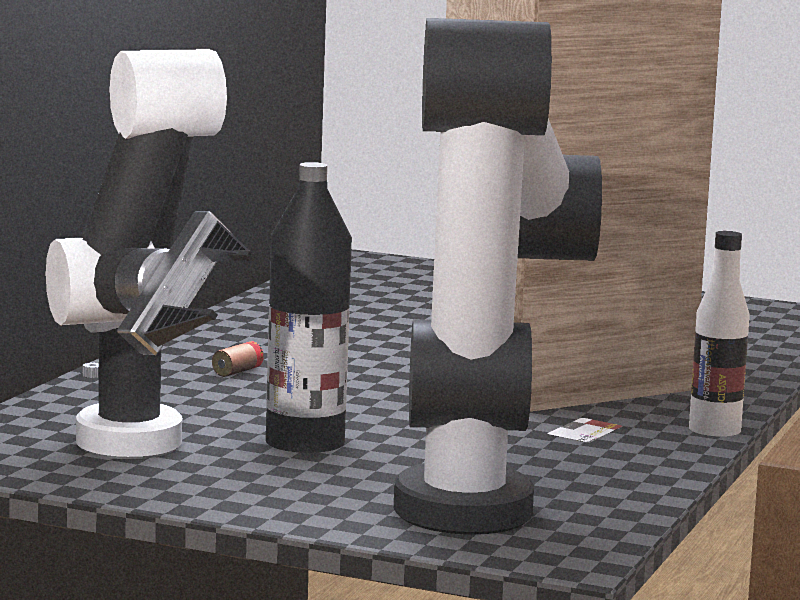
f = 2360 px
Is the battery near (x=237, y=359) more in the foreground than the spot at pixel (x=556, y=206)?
No.

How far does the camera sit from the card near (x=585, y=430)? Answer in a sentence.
The image puts the card near (x=585, y=430) at a depth of 2.70 m.

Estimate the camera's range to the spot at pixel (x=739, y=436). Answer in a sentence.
The camera is separated from the spot at pixel (x=739, y=436) by 2.70 m.

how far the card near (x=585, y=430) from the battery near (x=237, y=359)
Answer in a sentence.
The card near (x=585, y=430) and the battery near (x=237, y=359) are 0.45 m apart.

